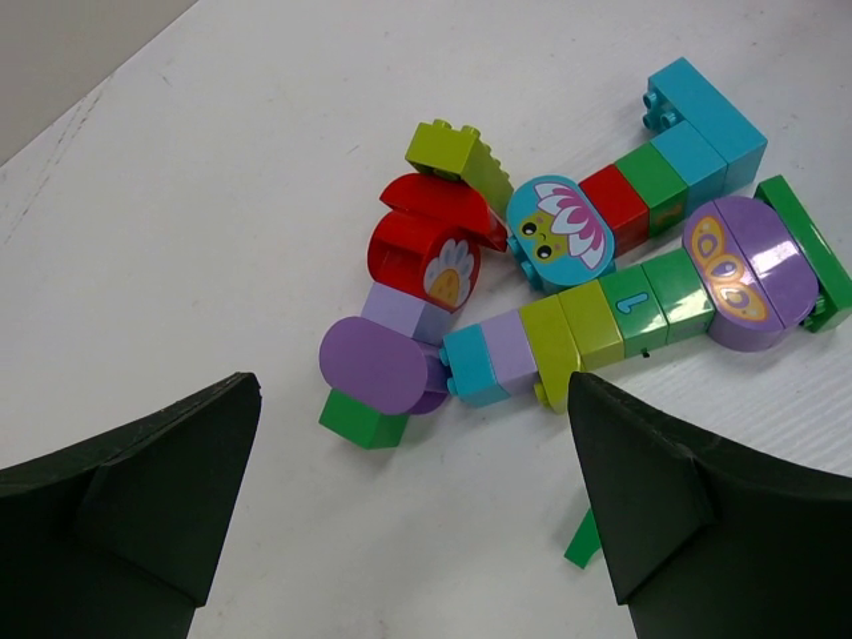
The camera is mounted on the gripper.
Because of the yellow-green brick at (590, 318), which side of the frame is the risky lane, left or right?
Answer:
Right.
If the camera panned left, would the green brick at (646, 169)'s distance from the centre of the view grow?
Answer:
Yes.
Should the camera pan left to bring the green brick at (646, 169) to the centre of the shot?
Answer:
No.
